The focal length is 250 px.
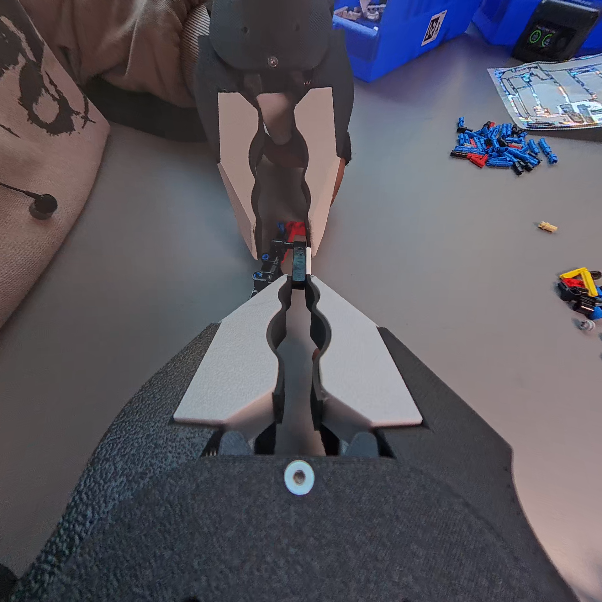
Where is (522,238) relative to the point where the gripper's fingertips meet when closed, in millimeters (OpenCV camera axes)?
(193, -40, 67)

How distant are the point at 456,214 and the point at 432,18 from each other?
0.316 meters

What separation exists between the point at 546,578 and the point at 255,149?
0.203 metres

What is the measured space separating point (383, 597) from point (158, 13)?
1.141ft

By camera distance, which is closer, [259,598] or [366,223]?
[259,598]

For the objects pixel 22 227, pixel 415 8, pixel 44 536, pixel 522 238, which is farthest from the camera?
pixel 415 8

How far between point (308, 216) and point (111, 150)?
245 mm

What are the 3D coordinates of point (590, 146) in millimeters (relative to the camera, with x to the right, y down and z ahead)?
(325, -174, 284)

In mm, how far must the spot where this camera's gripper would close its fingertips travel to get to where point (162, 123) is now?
254

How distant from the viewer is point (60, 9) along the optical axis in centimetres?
22.5

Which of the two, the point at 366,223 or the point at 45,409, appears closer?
the point at 45,409

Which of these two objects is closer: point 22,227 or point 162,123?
point 22,227

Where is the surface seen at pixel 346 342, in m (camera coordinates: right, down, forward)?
(0.016, 0.014, 0.087)

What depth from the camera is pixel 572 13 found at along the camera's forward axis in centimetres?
32.5

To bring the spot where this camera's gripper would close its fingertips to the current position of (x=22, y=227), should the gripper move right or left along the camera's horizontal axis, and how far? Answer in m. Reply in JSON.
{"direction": "left", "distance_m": 0.197}

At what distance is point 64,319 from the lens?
0.175 m

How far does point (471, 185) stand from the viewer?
9.86 inches

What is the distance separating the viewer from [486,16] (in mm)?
393

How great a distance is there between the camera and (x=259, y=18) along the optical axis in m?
0.146

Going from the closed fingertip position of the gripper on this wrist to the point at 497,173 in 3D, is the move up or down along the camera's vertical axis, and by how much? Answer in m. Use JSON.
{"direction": "up", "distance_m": 0.117}

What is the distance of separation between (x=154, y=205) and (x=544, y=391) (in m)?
0.328

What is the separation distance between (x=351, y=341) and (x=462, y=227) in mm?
202

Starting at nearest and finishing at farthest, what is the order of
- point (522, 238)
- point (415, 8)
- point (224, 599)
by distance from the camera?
point (224, 599), point (522, 238), point (415, 8)

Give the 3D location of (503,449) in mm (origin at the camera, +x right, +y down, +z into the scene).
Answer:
(116, 86, 146)

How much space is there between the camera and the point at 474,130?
0.966 feet

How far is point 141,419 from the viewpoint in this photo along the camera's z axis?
0.063 metres

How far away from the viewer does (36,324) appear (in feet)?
0.569
